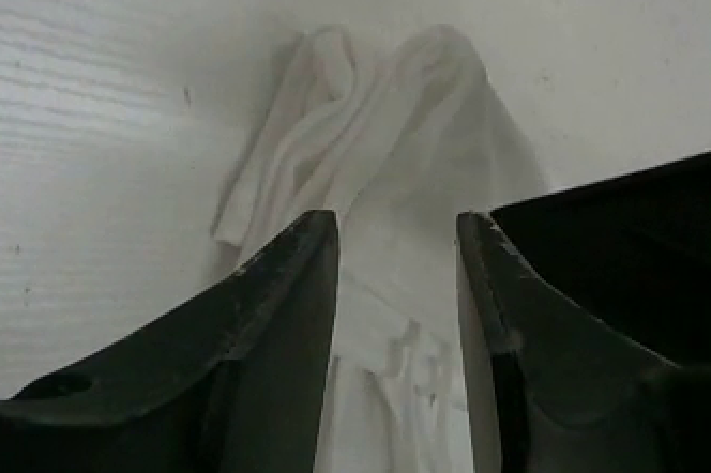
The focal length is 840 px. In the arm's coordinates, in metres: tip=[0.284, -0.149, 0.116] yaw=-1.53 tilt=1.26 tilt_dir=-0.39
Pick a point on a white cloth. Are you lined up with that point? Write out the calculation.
White cloth: pixel (403, 142)
Going straight down, the gripper lands at: (79, 245)
Offset right in the image ≈ 0.119 m
Offset up in the image ≈ 0.040 m
Image right, in the arm's axes = (cos(yaw), sin(yaw)) = (cos(-1.53), sin(-1.53)) = (0.041, -0.999)
Image up, in the arm's axes = (-sin(yaw), cos(yaw)) = (0.999, 0.041)
Move = offset right × image right + offset up × image up = 0.119 × (0.041, -0.999) + 0.040 × (0.999, 0.041) = (0.045, -0.117) m
New position = tip + move = (0.284, -0.149) + (0.045, -0.117) = (0.329, -0.266) m
Distance to move = √(0.045² + (-0.117)²) = 0.125 m
Lined up (within 0.02 m)? 0.125 ≥ 0.02, so no
